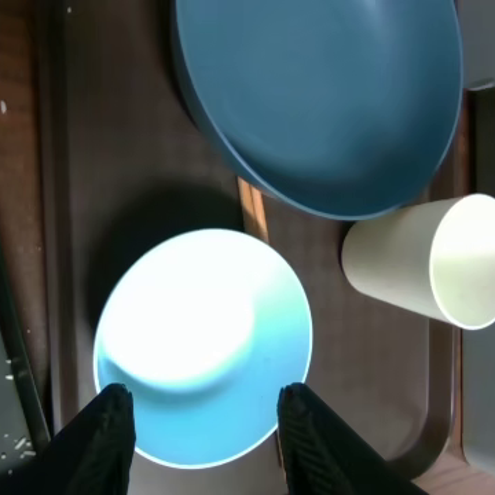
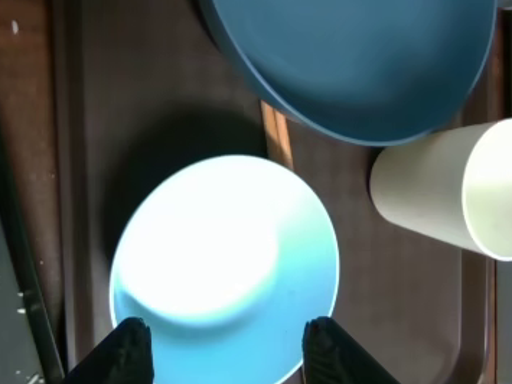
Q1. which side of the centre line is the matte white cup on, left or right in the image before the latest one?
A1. right

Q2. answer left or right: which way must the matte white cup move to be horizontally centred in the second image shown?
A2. left

